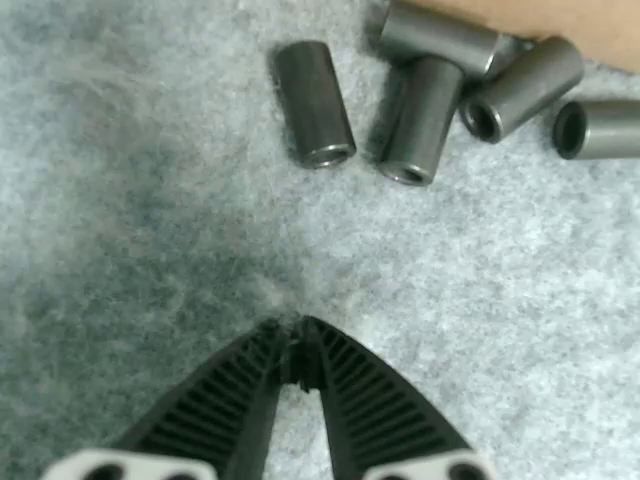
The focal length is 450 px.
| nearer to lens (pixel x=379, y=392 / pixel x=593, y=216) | pixel x=379, y=392 |
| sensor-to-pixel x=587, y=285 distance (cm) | 13.9 |
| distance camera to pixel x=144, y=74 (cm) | 14.1 |
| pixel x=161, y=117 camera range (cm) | 13.9 |
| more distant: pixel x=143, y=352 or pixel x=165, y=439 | pixel x=143, y=352 |
